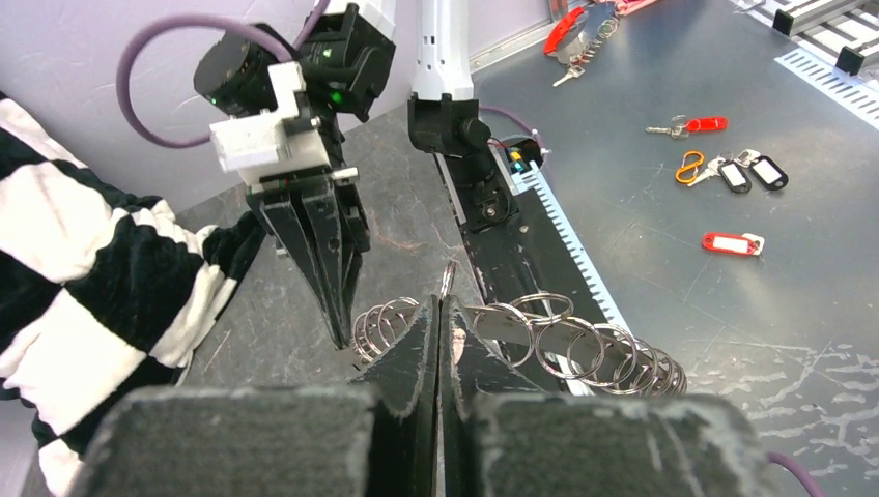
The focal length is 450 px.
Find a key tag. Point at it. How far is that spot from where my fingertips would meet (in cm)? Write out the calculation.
Where the fingertips would meet: at (440, 306), depth ≈ 14.9 cm
Key tag: at (770, 175), depth ≈ 48.4 cm
Forward = object depth - fingertip depth = 48.4 - 14.9 = 33.5 cm
Right of the fingertips ≈ 35.5 cm
Down from the fingertips ≈ -10.0 cm
Straight-line distance = sqrt(forward^2 + right^2 + down^2) = sqrt(33.5^2 + 35.5^2 + (-10.0)^2) = 49.8 cm
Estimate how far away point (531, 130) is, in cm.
66.6
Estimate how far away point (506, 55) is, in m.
0.803
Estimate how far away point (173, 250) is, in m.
0.637
